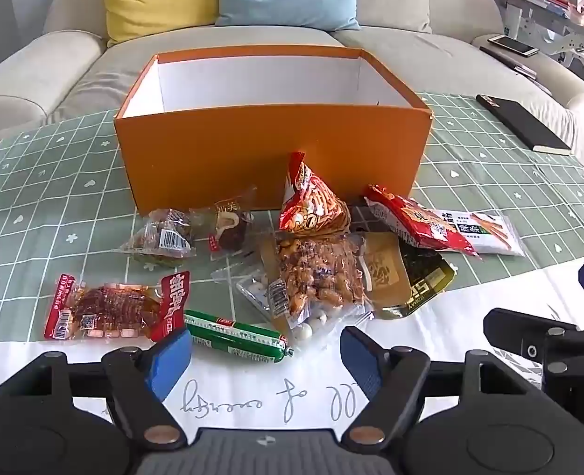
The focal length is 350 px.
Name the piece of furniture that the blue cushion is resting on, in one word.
Sofa
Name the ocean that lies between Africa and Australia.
The Indian Ocean
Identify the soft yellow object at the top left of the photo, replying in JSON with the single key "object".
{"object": "cushion"}
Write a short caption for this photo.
Packaged snacks beside an open box
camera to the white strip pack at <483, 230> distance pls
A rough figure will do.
34 centimetres
